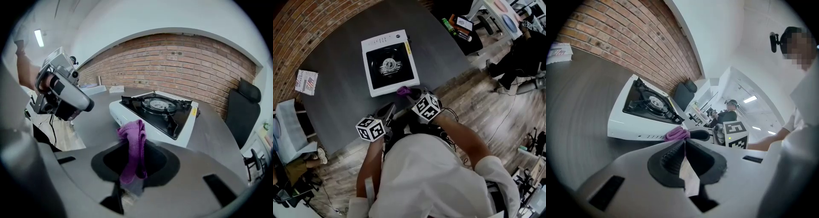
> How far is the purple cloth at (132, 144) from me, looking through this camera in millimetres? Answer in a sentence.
The purple cloth at (132, 144) lies at roughly 87 millimetres from the camera.
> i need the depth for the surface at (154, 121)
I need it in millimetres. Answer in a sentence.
In camera coordinates, the surface at (154, 121) has a depth of 149 millimetres.
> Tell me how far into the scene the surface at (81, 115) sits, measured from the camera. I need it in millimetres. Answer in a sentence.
The surface at (81, 115) has a depth from the camera of 308 millimetres.
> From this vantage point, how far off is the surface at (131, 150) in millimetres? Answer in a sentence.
The range from the camera to the surface at (131, 150) is 88 millimetres.
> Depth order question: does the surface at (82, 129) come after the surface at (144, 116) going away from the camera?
yes
